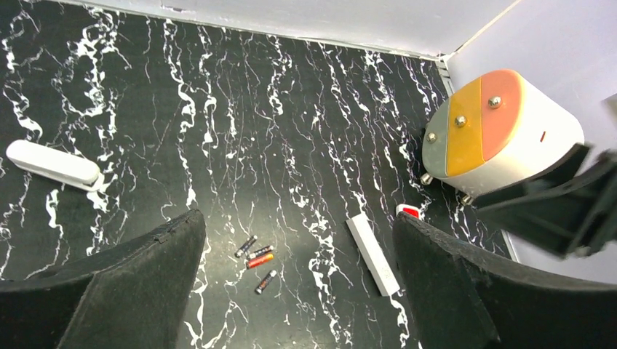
Q1. Measured from the camera, is the spot at pixel <16, 144> farther than the spot at pixel <78, 134>?
A1. No

Q2. How far is the spot at pixel <355, 64> from me, looking through this camera in centimeters? No need to be exact.
A2. 77

Q3. Check: the spot at pixel <295, 270> nearer than 40 centimeters to camera?
A3. No

Q4. I'd like the distance from the camera to the spot at pixel <164, 166>. Use centimeters. No need to be exact.
A4. 50

Q5. farther from camera: the spot at pixel <445, 206> or the spot at pixel <228, 153>?
A5. spot at pixel <445, 206>

Q6. Please determine how far apart the spot at pixel <16, 144> and the spot at pixel <228, 153> are. Use centimeters. No need to be exact.
A6. 28

